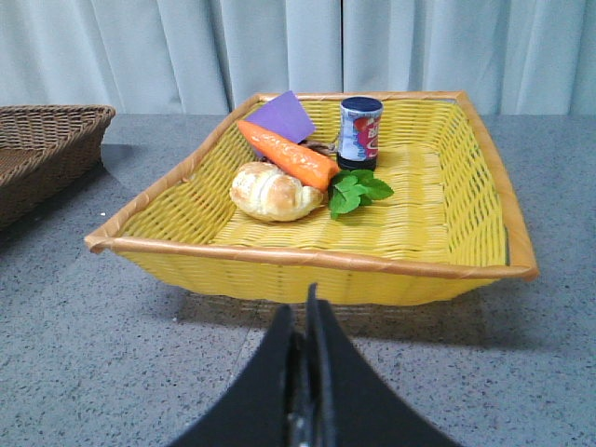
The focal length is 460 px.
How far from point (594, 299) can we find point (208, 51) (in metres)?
0.622

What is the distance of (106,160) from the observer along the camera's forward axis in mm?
650

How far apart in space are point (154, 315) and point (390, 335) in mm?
184

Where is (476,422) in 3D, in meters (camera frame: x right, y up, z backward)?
(0.106, -0.122, -0.270)

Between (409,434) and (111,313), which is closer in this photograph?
(409,434)

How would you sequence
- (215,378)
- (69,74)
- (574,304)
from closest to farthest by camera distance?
1. (215,378)
2. (574,304)
3. (69,74)

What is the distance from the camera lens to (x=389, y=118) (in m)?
0.609

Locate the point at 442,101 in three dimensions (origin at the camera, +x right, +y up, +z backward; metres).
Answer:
(0.189, 0.143, -0.591)

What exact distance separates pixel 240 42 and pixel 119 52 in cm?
21.1

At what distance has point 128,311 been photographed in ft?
1.219

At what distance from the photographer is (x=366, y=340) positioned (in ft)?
1.077

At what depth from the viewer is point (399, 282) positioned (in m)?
0.291

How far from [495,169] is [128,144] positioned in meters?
0.531

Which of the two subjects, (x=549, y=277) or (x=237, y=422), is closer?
(x=237, y=422)

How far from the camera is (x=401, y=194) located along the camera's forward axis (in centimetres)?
49.3

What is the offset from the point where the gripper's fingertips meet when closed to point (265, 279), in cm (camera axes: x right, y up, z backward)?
(-2.3, -1.4, -19.5)

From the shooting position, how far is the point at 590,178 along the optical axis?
1.702ft

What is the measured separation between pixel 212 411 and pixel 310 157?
414 millimetres

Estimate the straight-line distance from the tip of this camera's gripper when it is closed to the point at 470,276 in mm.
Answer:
184

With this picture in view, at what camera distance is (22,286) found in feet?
1.345

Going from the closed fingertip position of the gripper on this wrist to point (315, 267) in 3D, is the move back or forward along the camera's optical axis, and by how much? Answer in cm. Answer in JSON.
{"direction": "forward", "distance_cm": 17.1}

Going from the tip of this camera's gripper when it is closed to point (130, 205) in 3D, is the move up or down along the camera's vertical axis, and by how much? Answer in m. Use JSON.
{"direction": "up", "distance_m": 0.038}

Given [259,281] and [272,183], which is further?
[272,183]

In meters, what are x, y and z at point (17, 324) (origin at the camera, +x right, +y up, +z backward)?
(-0.220, -0.089, -0.367)

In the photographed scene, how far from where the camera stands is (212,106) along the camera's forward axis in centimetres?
78.9

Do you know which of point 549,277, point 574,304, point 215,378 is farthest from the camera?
point 549,277
